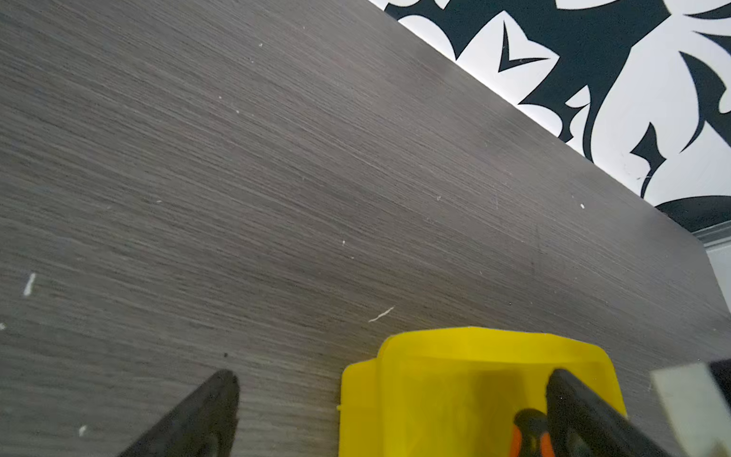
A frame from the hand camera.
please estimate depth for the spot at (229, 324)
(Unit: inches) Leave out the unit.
7.5
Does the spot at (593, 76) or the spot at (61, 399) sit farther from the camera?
spot at (593, 76)
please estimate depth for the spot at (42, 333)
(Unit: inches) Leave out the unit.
6.2
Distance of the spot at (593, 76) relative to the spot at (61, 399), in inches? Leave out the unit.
24.4
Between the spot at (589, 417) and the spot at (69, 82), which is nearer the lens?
spot at (589, 417)
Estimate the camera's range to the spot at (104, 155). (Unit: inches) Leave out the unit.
7.6
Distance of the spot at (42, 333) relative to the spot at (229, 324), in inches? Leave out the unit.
3.1
